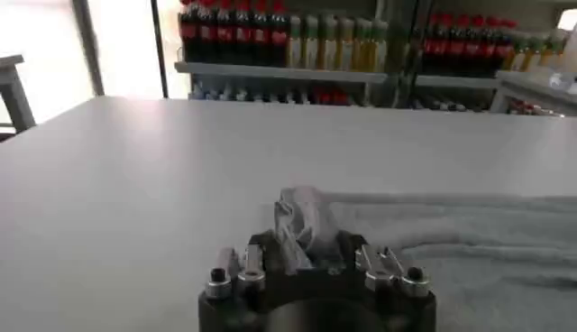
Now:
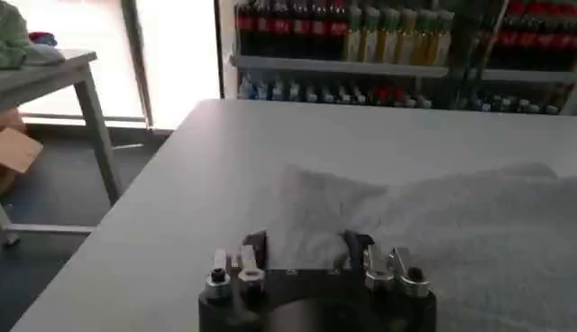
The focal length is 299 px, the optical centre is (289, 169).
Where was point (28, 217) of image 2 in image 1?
out of view
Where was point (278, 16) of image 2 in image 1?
[220, 24]
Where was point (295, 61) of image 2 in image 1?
[239, 68]
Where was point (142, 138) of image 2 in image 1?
hidden
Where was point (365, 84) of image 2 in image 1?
[312, 90]
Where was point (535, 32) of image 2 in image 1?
[462, 41]
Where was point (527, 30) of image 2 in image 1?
[455, 39]
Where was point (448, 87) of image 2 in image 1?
[387, 93]
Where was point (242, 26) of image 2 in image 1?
[186, 34]
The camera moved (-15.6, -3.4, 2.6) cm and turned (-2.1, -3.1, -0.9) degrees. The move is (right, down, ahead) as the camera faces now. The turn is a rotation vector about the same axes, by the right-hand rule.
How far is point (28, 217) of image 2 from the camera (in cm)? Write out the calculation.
In image 1: out of view, so can't triangulate
Depth by eye: about 144.6 cm
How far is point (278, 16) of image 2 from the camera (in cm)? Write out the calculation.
In image 1: (220, 24)
Lens distortion: small
Corrected for the turn = (220, 24) rotated by (2.1, 3.1, 0.9) degrees = (238, 11)
Disparity in x = 238 - 278 = -40 px
Pixels from centre = 238 - 289 = -51 px
Depth = (focal length * move right - pixels from centre * move ahead) / disparity = (299 * (-15.6) - (-51) * 2.6) / (-40) = (-4664.4 - (-132.6)) / (-40) = -4531.8 / (-40) = 113.3 cm
